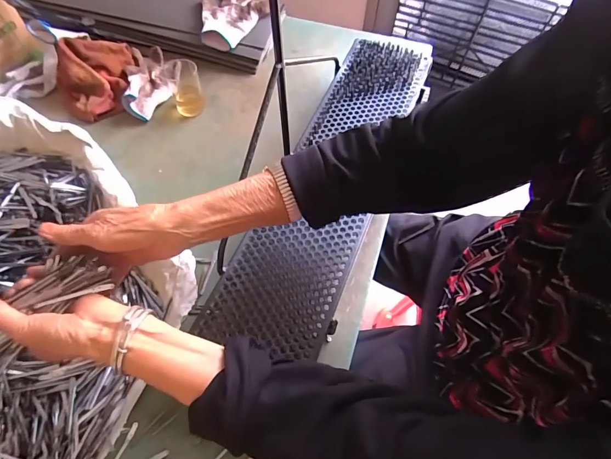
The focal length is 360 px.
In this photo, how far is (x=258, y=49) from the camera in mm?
731

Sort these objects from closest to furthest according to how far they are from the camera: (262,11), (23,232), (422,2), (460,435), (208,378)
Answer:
(460,435) → (208,378) → (23,232) → (262,11) → (422,2)

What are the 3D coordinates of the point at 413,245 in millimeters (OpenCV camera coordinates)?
(186, 28, 627)

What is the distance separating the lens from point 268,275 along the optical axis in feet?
1.48

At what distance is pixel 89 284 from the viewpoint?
0.37 meters

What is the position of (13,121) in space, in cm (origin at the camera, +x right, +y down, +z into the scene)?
(-45.9, -17.0, 57.2)

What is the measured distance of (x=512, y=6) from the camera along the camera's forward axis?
4.268 ft

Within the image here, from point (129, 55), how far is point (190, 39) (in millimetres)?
124

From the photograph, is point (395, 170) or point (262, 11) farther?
point (262, 11)

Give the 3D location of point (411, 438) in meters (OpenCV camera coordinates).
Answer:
(0.066, 0.130, 0.226)

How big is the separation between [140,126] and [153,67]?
0.15m

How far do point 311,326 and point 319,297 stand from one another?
0.121 feet

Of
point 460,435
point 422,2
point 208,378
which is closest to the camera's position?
point 460,435

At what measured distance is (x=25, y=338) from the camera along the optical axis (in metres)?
0.32

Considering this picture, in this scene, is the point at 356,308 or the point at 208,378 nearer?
the point at 208,378

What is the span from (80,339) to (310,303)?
238 mm

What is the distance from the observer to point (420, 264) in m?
0.62

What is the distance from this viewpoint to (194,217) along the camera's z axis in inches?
13.86

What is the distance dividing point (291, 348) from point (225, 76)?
57.6cm

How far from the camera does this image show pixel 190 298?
1.562ft

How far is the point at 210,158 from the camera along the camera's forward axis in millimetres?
661

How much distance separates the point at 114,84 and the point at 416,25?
1.26m
